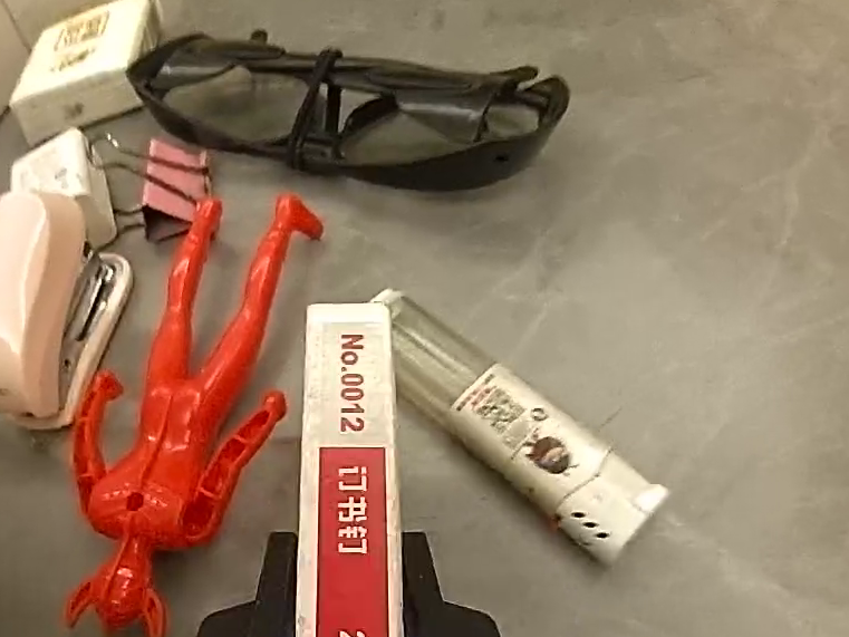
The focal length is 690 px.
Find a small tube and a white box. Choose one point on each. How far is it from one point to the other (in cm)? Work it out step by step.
Small tube: pixel (499, 418), depth ≈ 14.0 cm
White box: pixel (77, 71), depth ≈ 23.1 cm
Gap in the image plane ≈ 18.2 cm
Depth gap = 23.1 − 14.0 = 9.1 cm
Total distance = √(gap in the image plane² + depth gap²) = √(18.2² + 9.1²) = 20.3 cm
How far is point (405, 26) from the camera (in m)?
0.245
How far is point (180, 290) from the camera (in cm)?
17.3
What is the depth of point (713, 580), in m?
0.122
